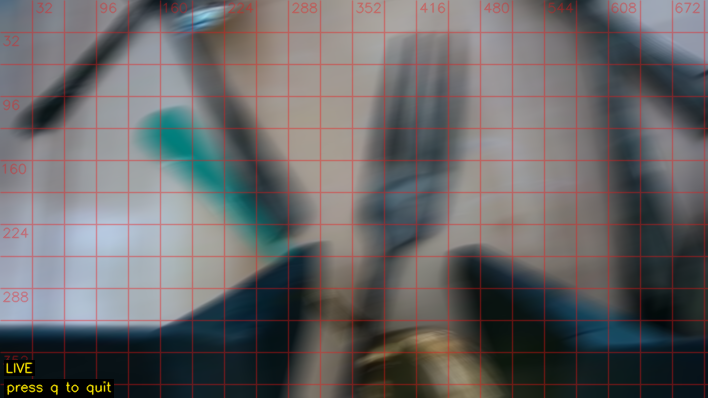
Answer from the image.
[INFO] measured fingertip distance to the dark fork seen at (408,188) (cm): 3
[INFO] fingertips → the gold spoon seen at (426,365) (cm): 3
